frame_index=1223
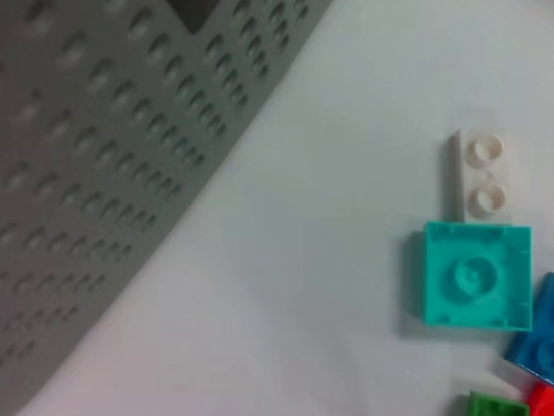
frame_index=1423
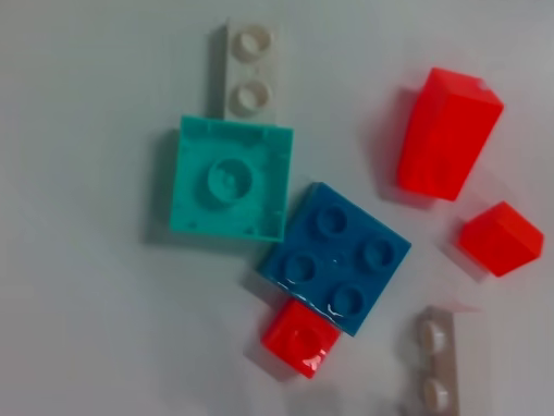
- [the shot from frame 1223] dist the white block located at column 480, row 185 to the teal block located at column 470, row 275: 0.029 meters.
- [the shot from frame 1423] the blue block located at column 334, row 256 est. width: 0.032 meters.
